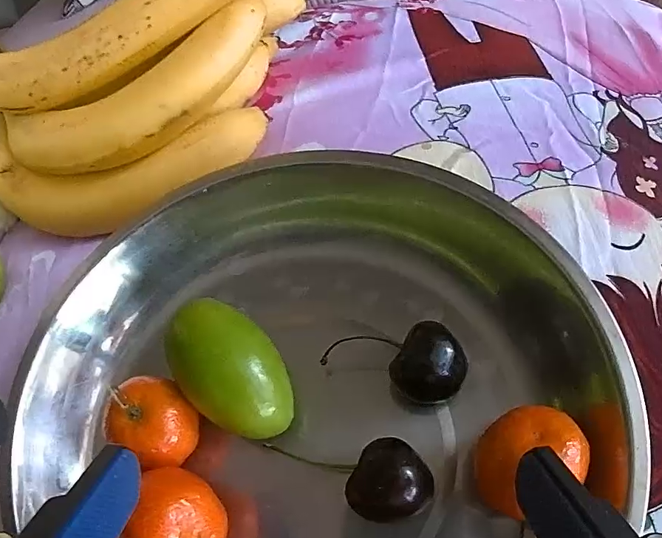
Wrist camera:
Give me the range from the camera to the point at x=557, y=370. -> 0.145 meters
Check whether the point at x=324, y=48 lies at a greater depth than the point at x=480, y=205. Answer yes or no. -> yes
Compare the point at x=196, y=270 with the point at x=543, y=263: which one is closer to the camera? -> the point at x=543, y=263
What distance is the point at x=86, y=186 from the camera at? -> 0.217 meters
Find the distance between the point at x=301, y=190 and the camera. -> 0.191 meters
